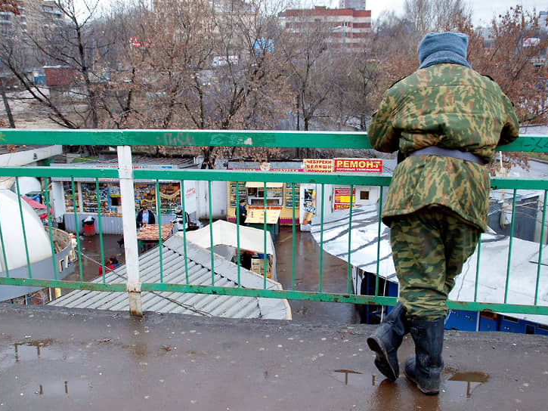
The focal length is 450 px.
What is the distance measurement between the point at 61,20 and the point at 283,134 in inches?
1036

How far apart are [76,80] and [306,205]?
13.7m

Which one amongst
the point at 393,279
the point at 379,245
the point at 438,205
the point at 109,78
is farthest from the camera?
the point at 109,78

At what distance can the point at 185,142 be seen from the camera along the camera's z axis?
9.49 ft

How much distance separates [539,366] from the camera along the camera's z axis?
2.66 m

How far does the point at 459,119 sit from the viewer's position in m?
2.02

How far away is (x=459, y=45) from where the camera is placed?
218cm

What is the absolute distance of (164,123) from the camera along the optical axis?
69.2ft

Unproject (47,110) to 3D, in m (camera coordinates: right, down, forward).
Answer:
(-12.31, -5.17, 24.62)

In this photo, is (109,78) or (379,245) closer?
(379,245)

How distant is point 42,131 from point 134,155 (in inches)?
989

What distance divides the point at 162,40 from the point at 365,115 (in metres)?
17.0

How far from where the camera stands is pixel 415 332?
227 centimetres

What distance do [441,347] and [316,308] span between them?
12608 mm

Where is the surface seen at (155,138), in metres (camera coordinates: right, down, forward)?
(-0.77, -0.43, 2.93)

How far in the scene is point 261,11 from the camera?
943 inches

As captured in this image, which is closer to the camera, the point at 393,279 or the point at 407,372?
the point at 407,372

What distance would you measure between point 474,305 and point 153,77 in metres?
21.2

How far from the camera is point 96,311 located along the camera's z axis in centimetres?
336

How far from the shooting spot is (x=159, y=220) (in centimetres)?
293

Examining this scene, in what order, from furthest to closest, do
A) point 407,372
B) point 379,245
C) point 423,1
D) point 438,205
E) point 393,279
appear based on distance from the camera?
point 423,1 → point 393,279 → point 379,245 → point 407,372 → point 438,205

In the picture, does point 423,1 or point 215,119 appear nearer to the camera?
point 215,119

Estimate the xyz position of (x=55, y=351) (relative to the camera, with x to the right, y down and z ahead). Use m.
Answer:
(-1.36, 0.91, 2.82)
